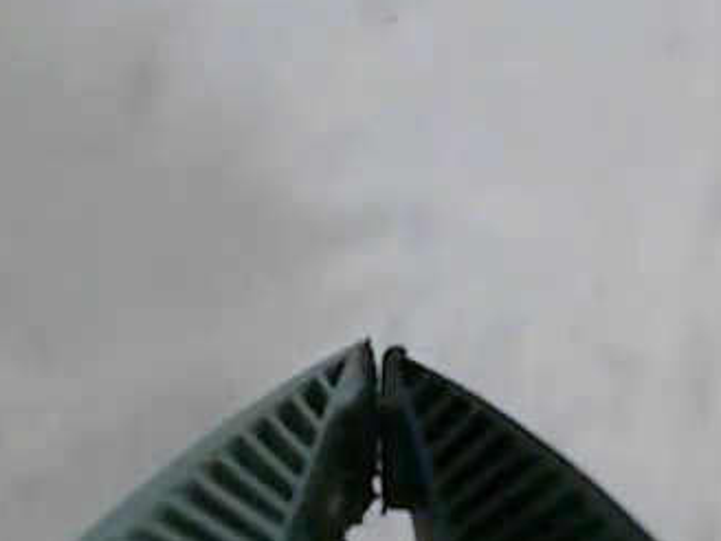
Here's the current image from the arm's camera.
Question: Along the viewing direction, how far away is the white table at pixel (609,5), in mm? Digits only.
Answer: 145

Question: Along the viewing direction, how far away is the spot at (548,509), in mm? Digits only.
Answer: 99

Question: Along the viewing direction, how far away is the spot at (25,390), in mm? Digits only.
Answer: 155

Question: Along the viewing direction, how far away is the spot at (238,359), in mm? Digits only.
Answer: 153

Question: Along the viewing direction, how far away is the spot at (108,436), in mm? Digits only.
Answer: 156

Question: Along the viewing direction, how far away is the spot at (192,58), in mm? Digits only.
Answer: 148

